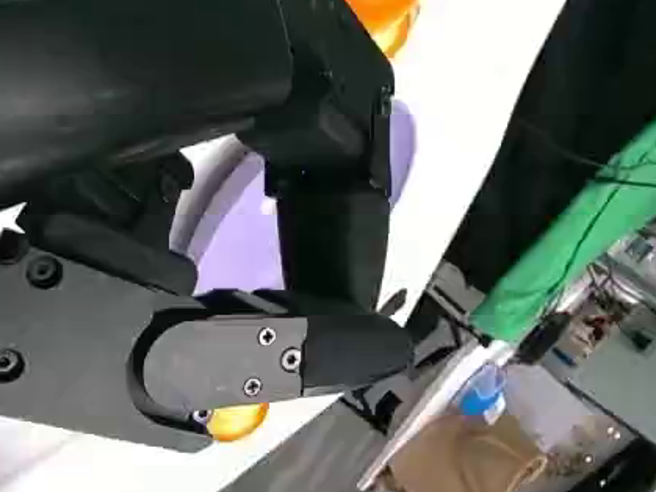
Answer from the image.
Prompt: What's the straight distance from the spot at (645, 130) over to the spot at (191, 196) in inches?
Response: 23.8 inches

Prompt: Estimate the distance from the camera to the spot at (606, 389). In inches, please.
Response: 49.0 inches

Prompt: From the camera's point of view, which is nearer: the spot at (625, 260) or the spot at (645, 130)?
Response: the spot at (645, 130)

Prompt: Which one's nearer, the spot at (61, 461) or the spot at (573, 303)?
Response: the spot at (61, 461)

